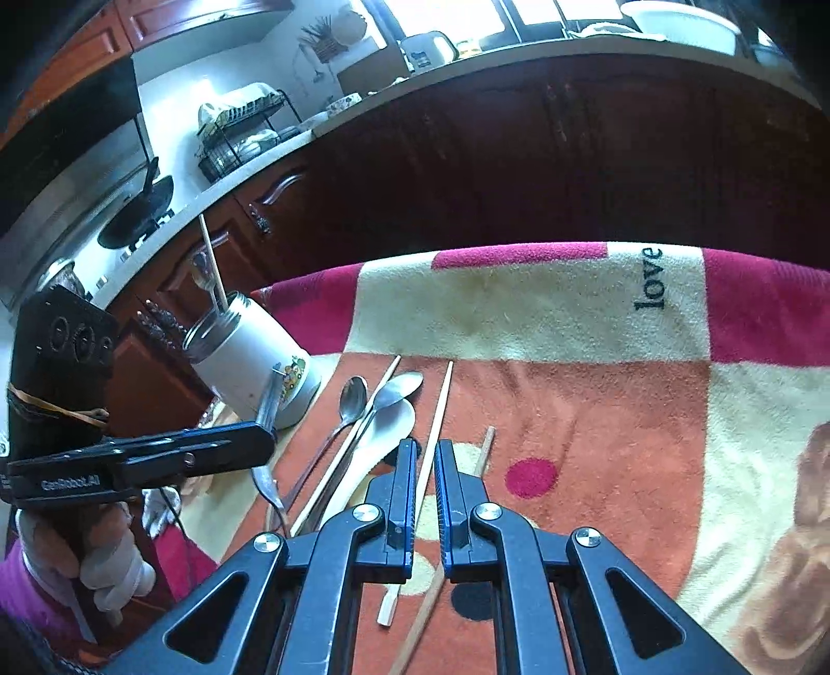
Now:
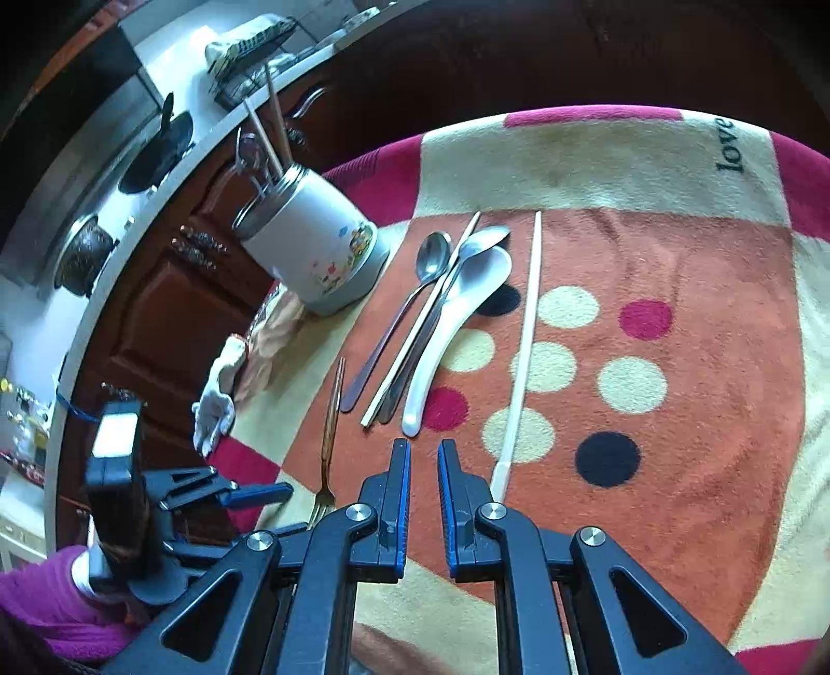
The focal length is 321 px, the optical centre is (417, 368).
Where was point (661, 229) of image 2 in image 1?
[565, 381]
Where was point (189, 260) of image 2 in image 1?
[151, 335]
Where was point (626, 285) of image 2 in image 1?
[518, 443]
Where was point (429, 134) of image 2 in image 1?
[367, 265]
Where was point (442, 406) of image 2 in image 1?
hidden
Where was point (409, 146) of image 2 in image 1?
[347, 275]
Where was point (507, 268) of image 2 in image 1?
[411, 423]
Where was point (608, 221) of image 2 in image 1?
[513, 375]
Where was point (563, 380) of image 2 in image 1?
hidden
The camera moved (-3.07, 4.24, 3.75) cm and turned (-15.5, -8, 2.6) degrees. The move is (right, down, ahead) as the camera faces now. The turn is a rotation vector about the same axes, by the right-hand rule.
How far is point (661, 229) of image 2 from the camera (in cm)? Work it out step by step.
Same point in image 1: (565, 381)
Lens distortion: too large to triangulate
Depth by eye ≈ 15.5 cm
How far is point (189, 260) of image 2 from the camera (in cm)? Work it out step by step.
Same point in image 1: (151, 335)
Lens distortion: too large to triangulate
Depth by eye ≈ 61.0 cm
